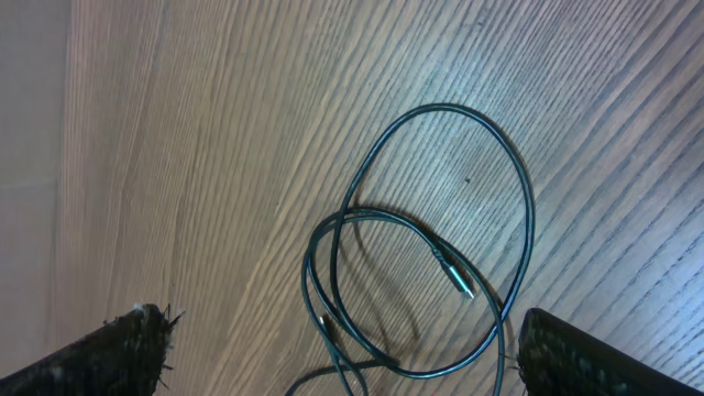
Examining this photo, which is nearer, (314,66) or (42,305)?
(314,66)

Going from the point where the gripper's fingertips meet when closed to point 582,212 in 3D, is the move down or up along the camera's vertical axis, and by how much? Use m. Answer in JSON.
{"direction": "up", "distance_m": 0.025}

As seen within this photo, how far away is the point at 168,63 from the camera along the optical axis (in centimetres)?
35.9

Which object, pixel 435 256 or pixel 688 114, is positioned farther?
pixel 435 256

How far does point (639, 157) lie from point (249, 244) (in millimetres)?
310

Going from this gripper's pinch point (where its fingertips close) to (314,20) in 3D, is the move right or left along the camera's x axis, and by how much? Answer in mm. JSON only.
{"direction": "left", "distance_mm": 26}

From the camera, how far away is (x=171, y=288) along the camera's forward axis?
1.428ft

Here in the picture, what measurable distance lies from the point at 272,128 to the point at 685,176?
27.7 centimetres

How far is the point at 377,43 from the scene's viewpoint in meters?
0.250

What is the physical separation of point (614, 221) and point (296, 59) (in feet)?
0.802

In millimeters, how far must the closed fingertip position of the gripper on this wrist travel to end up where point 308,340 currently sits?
267

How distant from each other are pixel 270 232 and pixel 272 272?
40 millimetres

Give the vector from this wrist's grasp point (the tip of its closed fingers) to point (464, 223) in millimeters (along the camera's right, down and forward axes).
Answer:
(80, -16, 150)

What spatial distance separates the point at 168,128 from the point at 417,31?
28.0 centimetres

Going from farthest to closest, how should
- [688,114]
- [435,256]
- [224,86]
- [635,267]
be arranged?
1. [224,86]
2. [435,256]
3. [635,267]
4. [688,114]

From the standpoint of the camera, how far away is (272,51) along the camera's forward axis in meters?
0.295

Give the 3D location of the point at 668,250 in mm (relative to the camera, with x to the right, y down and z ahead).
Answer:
(174, 29, 193)

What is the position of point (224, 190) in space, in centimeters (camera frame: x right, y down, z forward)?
(-12.3, -0.6, 35.5)

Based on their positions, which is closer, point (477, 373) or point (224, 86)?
point (477, 373)

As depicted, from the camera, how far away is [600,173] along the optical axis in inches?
7.92

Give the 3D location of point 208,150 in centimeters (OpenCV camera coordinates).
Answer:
(-14.0, -4.6, 35.5)

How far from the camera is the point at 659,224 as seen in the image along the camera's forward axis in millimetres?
193

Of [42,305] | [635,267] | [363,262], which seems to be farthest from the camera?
[42,305]

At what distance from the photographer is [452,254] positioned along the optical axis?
0.250 metres

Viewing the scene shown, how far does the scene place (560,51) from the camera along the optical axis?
0.199 metres

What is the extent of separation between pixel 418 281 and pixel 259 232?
0.160m

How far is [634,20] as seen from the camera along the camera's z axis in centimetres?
18.1
